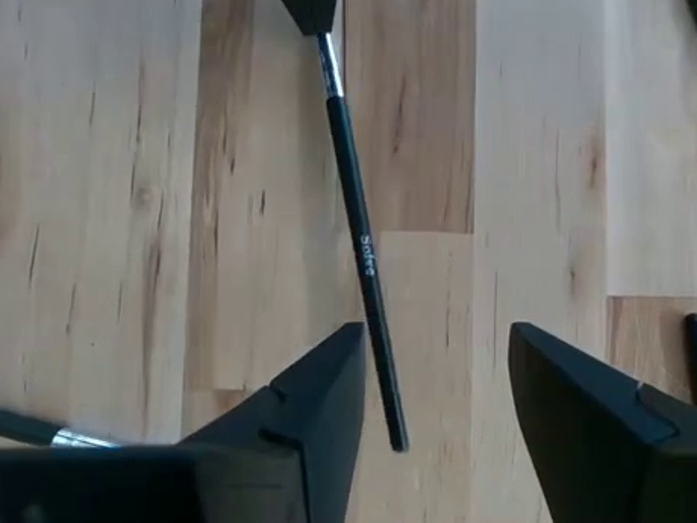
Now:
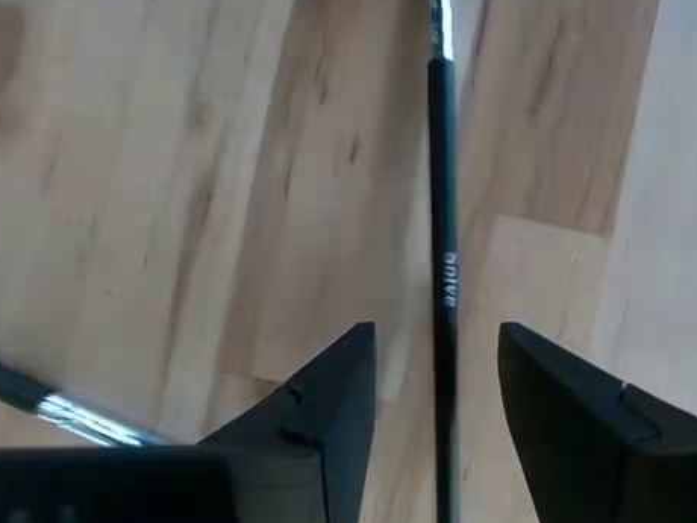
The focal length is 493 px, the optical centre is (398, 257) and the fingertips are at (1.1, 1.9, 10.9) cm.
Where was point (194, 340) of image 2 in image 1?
[165, 369]
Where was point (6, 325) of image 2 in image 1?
[20, 384]
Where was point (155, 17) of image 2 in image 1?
[96, 129]
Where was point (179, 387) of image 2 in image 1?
[158, 407]
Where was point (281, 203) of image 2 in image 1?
[214, 254]
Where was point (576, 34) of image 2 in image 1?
[417, 86]
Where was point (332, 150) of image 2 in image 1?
[246, 206]
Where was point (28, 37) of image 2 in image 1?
[3, 162]
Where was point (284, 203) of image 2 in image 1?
[216, 254]
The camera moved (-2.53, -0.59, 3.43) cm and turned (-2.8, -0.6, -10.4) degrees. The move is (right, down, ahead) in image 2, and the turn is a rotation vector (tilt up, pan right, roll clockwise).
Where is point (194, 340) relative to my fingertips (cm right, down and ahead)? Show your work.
Match in image 1: (165, 369)
Lens distortion: small
With the camera's turn undone = (165, 369) rotated by (2.8, 0.6, 10.4) degrees = (159, 301)
Shift in y = 301 - 340 = -39 px
Pixels from centre = 301 - 257 = 44 px
Depth = (focal length * move down - pixels from centre * move ahead) / shift = (493 * (-0.59) - 44 * 3.43) / (-39) = (-290.87 - 150.92) / (-39) = -441.79 / (-39) = 11.3 cm
Right of the camera = (x - centre x) * depth / focal length = (194 - 398) * 11.3 / 493 = -4.7 cm
Down from the camera = (y - centre y) * depth / focal length = (340 - 257) * 11.3 / 493 = 1.9 cm
Offset = (right, down, depth) - fingertips = (-4.7, 1.9, 11.3) - (1.1, 1.9, 10.9) = (-5.8, 0.0, 0.4) cm
Would closing now pinch that exact spot? no
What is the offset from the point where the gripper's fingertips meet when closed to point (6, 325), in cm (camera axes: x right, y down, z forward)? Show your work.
Match in image 1: (20, 384)
Lens distortion: small
With the camera's turn undone = (20, 384) rotated by (2.8, 0.6, 10.4) degrees = (17, 289)
Shift in y = 289 - 325 = -36 px
Pixels from centre = 289 - 257 = 32 px
Depth = (focal length * move down - pixels from centre * move ahead) / shift = (493 * (-0.59) - 32 * 3.43) / (-36) = (-290.87 - 109.76) / (-36) = -400.63 / (-36) = 11.1 cm
Right of the camera ~ -9.0 cm
Down from the camera ~ 1.5 cm
Offset = (right, down, depth) - fingertips = (-9.0, 1.5, 11.1) - (1.1, 1.9, 10.9) = (-10.1, -0.4, 0.2) cm
Would closing now pinch that exact spot? no
